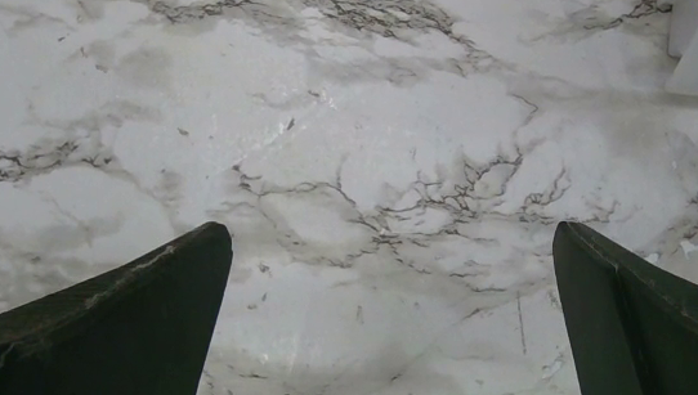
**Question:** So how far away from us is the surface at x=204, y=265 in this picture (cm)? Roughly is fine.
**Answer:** 14 cm

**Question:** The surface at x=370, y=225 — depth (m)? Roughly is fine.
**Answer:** 0.29 m

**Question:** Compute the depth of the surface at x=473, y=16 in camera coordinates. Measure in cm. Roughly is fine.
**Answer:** 28 cm

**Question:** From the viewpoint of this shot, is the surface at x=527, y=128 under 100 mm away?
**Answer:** No

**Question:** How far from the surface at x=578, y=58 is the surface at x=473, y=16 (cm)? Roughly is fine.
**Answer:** 6 cm

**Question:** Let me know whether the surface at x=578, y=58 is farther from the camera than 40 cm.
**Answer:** No

